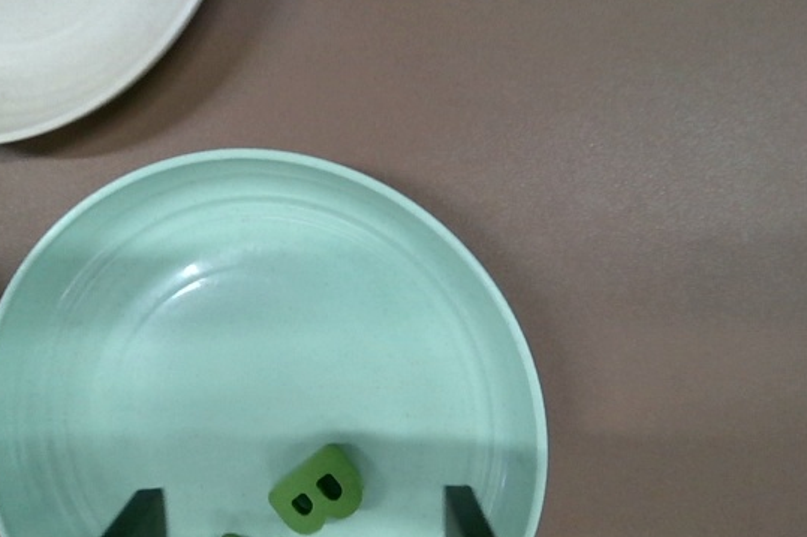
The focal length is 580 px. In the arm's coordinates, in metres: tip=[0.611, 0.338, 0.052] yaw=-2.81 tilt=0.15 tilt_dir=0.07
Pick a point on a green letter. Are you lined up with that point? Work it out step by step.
Green letter: pixel (325, 488)
Going straight down, the gripper lands at: (330, 447)
Offset right in the picture ≈ -0.002 m
Offset up in the picture ≈ -0.016 m
Picture right, in the arm's axes = (cos(yaw), sin(yaw)) = (cos(-2.81), sin(-2.81)) = (-0.946, -0.326)
Picture up, in the arm's axes = (-sin(yaw), cos(yaw)) = (0.326, -0.946)
Move = offset right × picture right + offset up × picture up = -0.002 × (-0.946, -0.326) + (-0.016) × (0.326, -0.946) = (-0.003, 0.016) m
Goal = tip + move = (0.611, 0.338) + (-0.003, 0.016) = (0.608, 0.354) m
Distance to move = √((-0.003)² + 0.016²) = 0.016 m
Lined up (within 0.02 m)? 0.016 < 0.02, so yes
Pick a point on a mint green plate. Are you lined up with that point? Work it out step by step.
Mint green plate: pixel (238, 311)
Going straight down, the gripper lands at: (330, 447)
Offset right in the picture ≈ -0.034 m
Offset up in the picture ≈ 0.049 m
Picture right, in the arm's axes = (cos(yaw), sin(yaw)) = (cos(-2.81), sin(-2.81)) = (-0.946, -0.326)
Picture up, in the arm's axes = (-sin(yaw), cos(yaw)) = (0.326, -0.946)
Move = offset right × picture right + offset up × picture up = -0.034 × (-0.946, -0.326) + 0.049 × (0.326, -0.946) = (0.048, -0.035) m
Goal = tip + move = (0.611, 0.338) + (0.048, -0.035) = (0.659, 0.303) m
Distance to move = √(0.048² + (-0.035)²) = 0.059 m
Lined up (within 0.02 m)? 0.059 ≥ 0.02, so no
